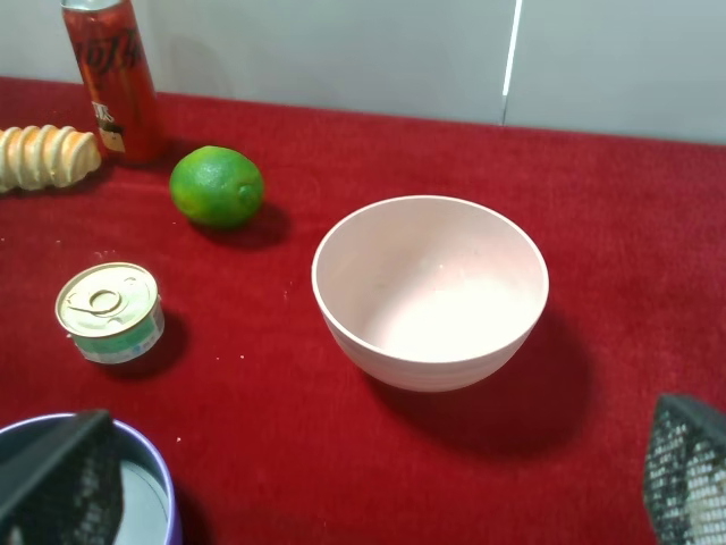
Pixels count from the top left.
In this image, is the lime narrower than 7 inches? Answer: yep
